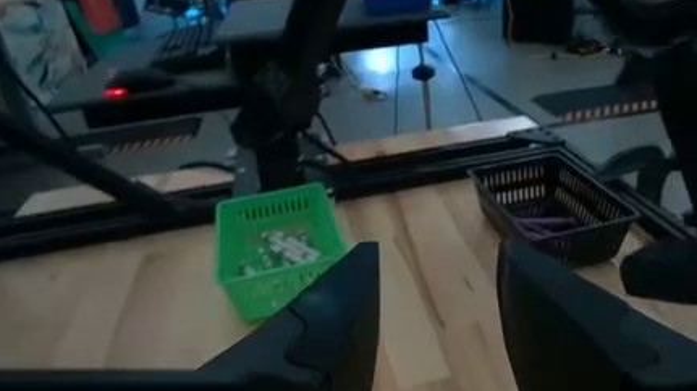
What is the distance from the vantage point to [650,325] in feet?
0.22

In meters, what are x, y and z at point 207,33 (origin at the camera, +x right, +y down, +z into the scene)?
(-0.339, -0.395, 1.283)

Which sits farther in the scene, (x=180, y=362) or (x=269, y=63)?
(x=269, y=63)

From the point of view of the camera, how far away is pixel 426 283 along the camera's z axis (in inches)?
19.60

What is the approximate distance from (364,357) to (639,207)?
1.773 ft

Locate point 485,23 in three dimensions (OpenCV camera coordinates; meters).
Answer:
(1.371, -1.715, 5.056)

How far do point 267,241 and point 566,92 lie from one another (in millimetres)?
3257

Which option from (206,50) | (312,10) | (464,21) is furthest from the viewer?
(464,21)

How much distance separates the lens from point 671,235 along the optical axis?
48.2 cm

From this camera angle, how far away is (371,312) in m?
0.09

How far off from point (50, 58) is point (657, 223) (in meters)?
5.15

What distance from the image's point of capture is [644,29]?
0.953 feet

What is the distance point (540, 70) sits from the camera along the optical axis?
3.84 metres

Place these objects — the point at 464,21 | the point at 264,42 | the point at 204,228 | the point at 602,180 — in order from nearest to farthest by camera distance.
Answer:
the point at 602,180 → the point at 204,228 → the point at 264,42 → the point at 464,21

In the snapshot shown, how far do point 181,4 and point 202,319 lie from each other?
4.79m

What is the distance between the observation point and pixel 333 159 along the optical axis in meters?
0.74

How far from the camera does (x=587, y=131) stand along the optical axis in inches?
108.98

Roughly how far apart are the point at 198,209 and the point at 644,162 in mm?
534

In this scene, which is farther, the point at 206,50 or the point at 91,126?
the point at 206,50

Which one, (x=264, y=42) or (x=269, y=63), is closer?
(x=269, y=63)

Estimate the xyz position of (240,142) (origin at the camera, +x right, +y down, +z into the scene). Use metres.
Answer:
(-0.127, -0.063, 0.631)

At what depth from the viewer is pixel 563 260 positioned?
474 mm

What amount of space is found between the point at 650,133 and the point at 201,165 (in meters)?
2.62
